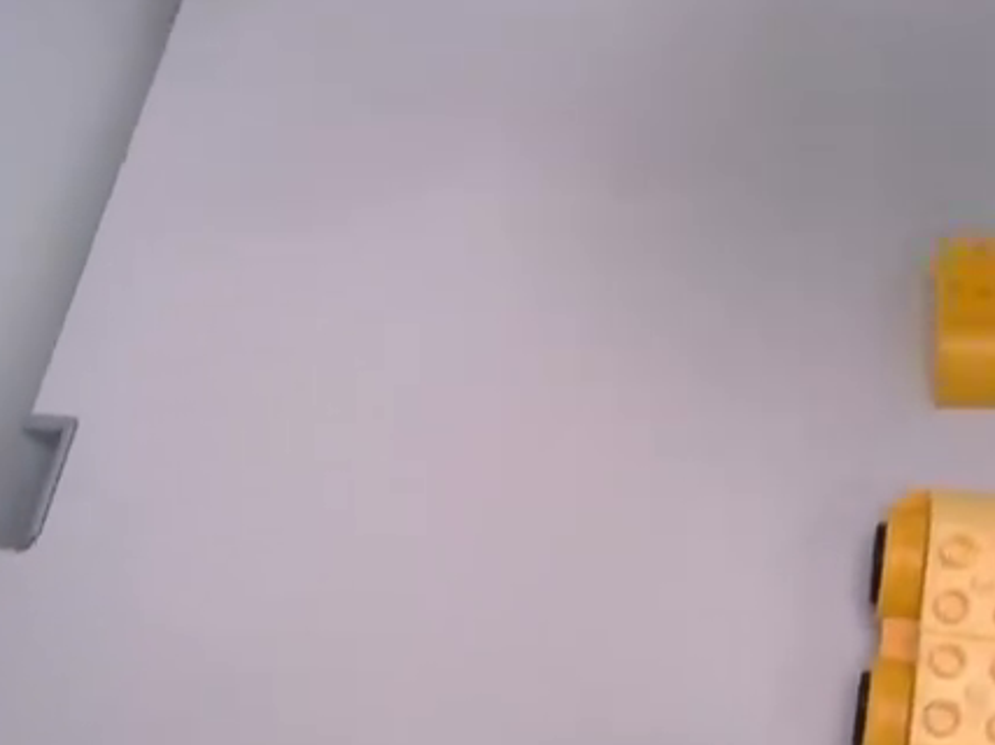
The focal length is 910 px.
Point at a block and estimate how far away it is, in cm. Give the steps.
Position in the image: (993, 324)
Edge pixels: (989, 238), (989, 406)
Span in pixels = 406 - 238 = 168 px
Physical span ≈ 5.7 cm
Distance from the camera = focal length * physical span / span in pixels = 910 * 5.7 / 168 = 30.9 cm
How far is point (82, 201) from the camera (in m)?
0.48
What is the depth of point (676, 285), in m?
0.35
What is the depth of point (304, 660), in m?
0.35
